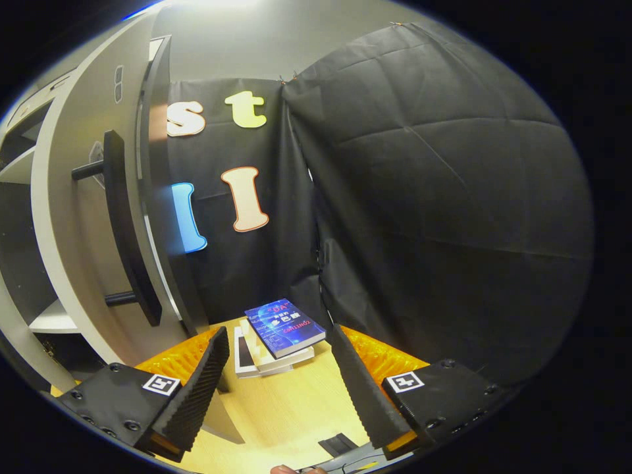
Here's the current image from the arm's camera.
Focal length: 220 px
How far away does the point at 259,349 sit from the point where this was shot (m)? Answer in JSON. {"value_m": 0.485}
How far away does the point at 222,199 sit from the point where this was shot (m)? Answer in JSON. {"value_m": 0.760}
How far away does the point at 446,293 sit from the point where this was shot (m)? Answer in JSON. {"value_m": 0.545}
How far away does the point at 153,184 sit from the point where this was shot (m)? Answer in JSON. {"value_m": 0.239}
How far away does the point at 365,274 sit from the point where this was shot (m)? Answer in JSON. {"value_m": 0.827}
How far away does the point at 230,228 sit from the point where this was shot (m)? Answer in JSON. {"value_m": 0.788}
